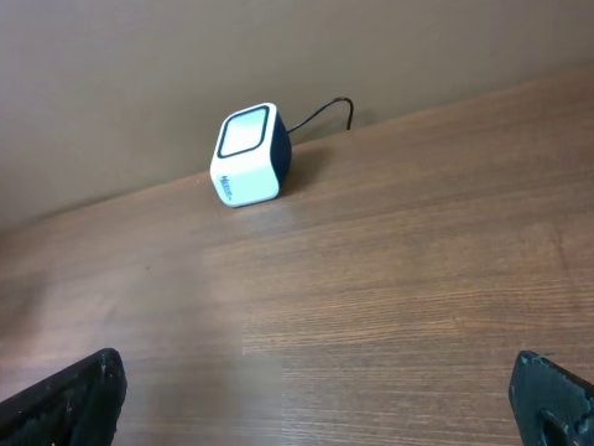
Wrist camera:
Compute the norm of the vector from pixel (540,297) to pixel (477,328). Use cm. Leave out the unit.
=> 4.7
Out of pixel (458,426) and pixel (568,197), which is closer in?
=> pixel (458,426)
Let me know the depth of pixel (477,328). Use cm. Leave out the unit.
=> 25.6
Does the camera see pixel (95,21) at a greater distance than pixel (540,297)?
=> yes
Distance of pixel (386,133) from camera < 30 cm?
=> no
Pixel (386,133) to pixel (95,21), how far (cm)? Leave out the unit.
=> 45.9
